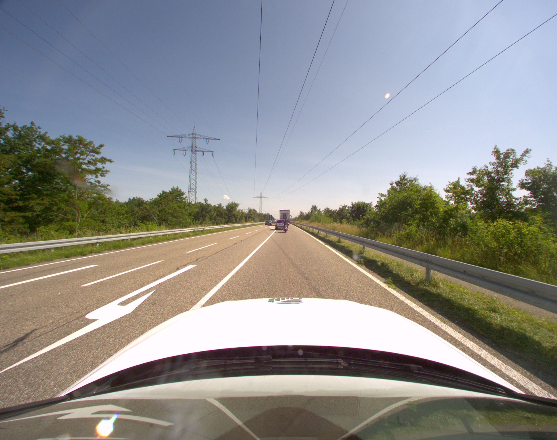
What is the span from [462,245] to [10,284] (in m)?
14.7

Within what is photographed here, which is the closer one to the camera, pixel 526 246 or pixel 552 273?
pixel 552 273

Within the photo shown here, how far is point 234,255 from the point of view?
8916 millimetres

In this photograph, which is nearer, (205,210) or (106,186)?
(106,186)

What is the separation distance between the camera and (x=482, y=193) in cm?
1101

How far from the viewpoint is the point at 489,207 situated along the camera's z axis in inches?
399

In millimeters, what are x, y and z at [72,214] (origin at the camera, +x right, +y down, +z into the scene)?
(-21100, -458, 20950)

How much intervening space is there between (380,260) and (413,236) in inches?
263

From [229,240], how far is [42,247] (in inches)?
357

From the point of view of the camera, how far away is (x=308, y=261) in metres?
7.61

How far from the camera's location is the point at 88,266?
7.11 metres

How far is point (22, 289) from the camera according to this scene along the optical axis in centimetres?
477

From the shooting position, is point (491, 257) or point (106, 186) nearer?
point (491, 257)

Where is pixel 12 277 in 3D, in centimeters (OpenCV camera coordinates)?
(-740, 157, 571)

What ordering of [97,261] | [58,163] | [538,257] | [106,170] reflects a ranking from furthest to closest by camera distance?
[106,170] > [58,163] > [97,261] > [538,257]

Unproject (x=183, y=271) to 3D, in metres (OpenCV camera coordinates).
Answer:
(-2.98, 1.55, 6.26)

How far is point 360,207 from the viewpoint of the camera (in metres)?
42.0

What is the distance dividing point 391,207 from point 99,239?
1937 centimetres

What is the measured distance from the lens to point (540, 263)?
5.49 m

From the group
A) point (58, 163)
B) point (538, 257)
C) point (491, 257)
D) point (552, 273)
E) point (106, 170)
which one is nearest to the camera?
point (552, 273)

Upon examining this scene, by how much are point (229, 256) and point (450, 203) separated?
56.5ft

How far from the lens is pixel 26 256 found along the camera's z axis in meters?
7.48

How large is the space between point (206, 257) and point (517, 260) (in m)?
10.3
